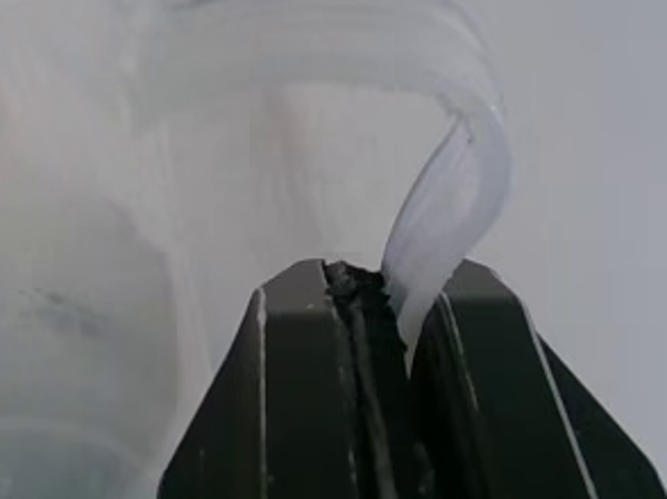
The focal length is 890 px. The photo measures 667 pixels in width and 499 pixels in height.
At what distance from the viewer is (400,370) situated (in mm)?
71

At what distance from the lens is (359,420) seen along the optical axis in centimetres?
6.7

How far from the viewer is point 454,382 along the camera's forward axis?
0.217 ft

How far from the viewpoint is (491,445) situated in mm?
62
